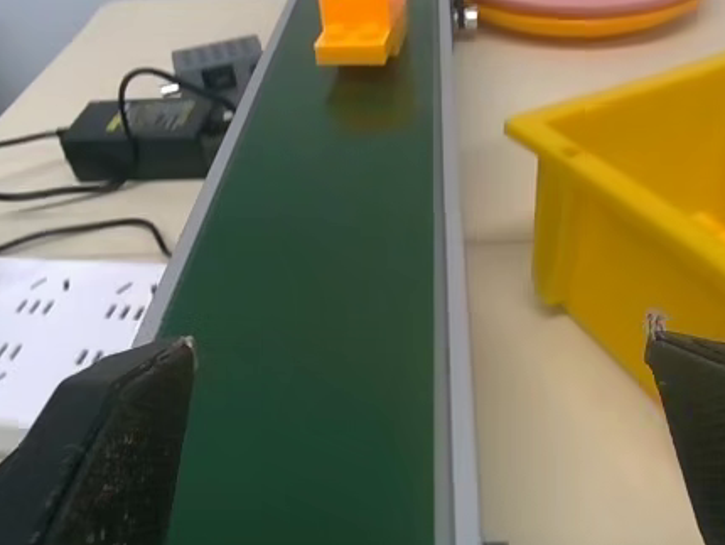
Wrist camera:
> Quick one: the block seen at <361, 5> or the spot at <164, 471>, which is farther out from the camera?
block seen at <361, 5>
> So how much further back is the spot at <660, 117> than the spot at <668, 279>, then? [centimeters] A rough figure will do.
6
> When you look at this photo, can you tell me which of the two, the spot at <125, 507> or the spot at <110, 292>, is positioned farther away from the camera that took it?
spot at <110, 292>
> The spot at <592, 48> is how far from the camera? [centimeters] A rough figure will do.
48
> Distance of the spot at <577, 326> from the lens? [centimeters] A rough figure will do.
28
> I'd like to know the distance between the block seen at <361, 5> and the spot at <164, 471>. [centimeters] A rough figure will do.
27
